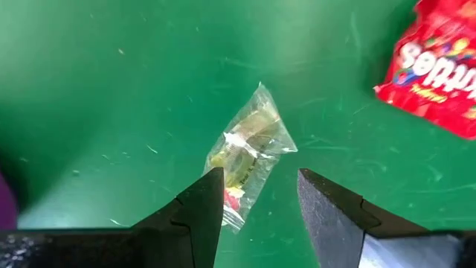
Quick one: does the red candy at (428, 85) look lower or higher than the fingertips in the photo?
higher

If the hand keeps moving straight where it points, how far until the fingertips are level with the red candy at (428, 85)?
roughly 25 millimeters

